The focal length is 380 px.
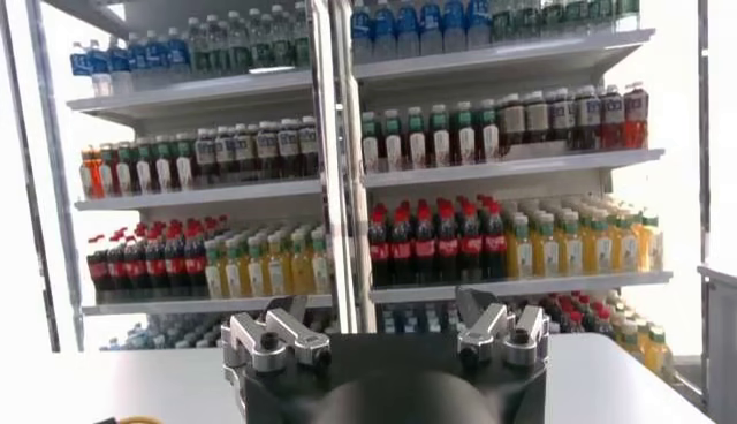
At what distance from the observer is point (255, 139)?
124.7cm

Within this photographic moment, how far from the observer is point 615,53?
3.997ft

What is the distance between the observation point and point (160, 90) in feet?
4.12

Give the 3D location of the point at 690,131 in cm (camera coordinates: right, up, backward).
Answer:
(116.8, 31.1, -139.1)

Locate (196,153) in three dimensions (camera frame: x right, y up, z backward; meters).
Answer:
(-0.587, 0.209, -1.267)

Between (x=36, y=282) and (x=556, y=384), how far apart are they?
2604 millimetres

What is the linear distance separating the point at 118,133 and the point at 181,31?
0.90m

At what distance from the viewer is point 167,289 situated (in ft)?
4.23

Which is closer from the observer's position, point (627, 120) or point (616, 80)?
point (627, 120)

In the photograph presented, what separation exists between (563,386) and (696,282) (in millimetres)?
1334

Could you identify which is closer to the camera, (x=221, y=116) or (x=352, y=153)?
(x=352, y=153)

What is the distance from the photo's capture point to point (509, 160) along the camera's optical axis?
44.96 inches

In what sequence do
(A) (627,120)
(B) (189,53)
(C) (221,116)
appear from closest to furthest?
(A) (627,120), (B) (189,53), (C) (221,116)

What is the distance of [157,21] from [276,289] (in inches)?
51.16

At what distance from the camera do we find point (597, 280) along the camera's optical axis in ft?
3.59

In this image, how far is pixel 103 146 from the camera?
1.31 meters

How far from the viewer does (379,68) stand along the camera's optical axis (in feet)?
3.89

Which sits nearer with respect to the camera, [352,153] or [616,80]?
[352,153]

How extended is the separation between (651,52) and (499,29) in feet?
2.18

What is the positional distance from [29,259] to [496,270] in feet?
7.92

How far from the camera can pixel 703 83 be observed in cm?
96.2

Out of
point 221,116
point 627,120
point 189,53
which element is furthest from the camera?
point 221,116

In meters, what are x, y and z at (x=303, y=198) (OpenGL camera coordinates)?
(-0.277, 0.071, -1.530)
